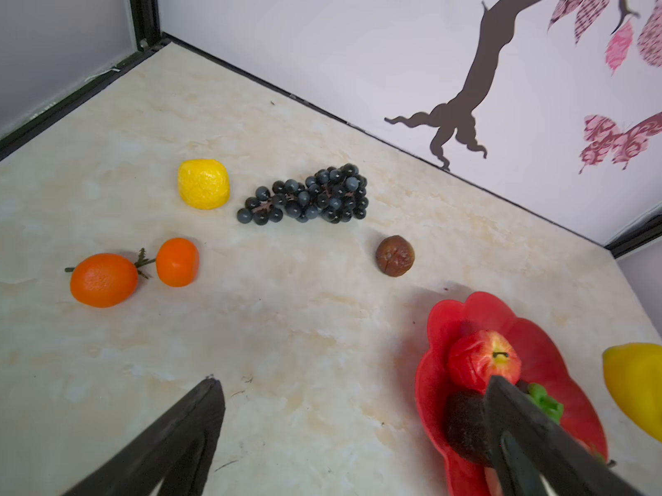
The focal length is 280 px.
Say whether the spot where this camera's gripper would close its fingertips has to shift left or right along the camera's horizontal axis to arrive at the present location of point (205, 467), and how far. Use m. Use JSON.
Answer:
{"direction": "left", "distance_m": 0.046}

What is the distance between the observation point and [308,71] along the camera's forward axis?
0.52 m

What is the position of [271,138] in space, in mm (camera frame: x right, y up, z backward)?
(-94, 166, -447)

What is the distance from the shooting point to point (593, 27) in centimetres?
41.3

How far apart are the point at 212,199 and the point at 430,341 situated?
0.28 metres

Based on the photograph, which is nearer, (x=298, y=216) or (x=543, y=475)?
(x=543, y=475)

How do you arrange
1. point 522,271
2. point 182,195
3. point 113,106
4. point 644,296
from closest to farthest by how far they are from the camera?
point 182,195
point 113,106
point 522,271
point 644,296

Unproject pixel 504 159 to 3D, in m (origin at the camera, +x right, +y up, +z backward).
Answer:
(0.400, 0.191, -0.605)

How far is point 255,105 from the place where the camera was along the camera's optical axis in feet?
1.55

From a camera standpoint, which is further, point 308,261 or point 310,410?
point 308,261

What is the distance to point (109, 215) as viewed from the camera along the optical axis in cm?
30.0

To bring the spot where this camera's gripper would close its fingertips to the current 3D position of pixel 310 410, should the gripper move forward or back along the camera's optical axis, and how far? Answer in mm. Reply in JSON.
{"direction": "forward", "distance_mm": 172}

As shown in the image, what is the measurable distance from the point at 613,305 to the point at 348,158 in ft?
2.03

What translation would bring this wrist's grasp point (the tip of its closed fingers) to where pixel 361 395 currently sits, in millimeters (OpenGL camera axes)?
(26, -95, -193)

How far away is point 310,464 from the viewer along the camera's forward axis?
0.25 metres

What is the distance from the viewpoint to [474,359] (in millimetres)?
289

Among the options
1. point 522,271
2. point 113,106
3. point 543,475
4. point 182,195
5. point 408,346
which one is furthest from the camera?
point 522,271

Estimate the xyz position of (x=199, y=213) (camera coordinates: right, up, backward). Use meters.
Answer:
(-0.152, 0.039, -0.336)

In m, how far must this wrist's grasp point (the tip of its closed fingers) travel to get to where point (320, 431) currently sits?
0.20

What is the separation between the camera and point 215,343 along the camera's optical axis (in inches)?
10.70

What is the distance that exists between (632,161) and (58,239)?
99.0cm

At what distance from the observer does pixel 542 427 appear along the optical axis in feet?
0.22

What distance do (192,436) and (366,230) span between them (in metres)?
0.35

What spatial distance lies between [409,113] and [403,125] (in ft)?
0.09

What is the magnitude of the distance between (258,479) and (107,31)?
0.59 meters

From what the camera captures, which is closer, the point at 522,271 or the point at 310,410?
the point at 310,410

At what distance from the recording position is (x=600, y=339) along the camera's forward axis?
471 millimetres
